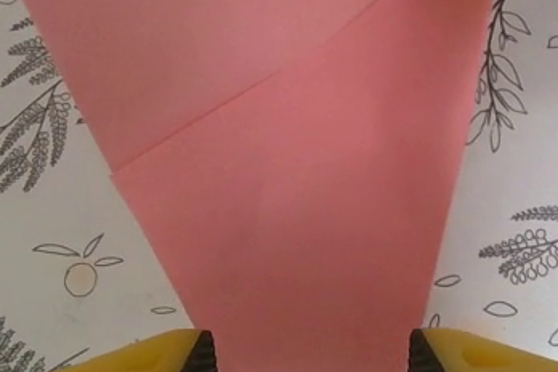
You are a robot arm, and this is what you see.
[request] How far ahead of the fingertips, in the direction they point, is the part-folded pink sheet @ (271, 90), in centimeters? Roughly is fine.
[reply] Approx. 6 cm
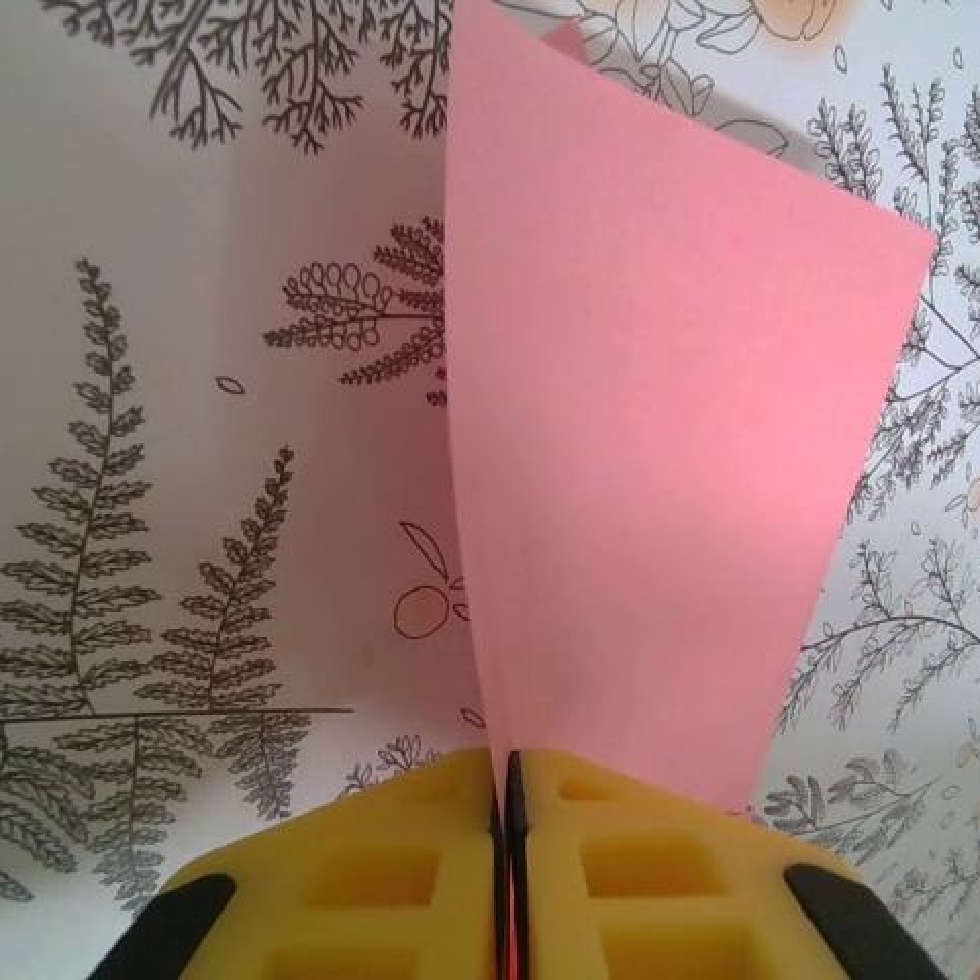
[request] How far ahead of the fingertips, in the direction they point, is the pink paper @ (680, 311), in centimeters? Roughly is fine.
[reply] Approx. 5 cm
